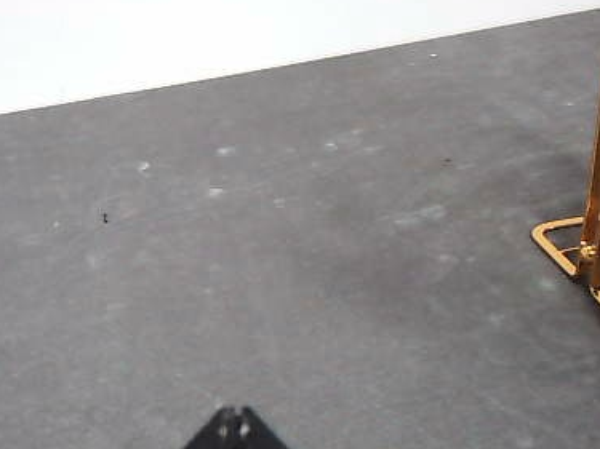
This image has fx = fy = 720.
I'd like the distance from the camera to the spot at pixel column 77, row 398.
Approx. 327 mm
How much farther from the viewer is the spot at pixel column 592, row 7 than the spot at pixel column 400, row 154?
Approx. 270 mm
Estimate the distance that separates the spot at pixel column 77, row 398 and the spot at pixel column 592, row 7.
Approx. 694 mm
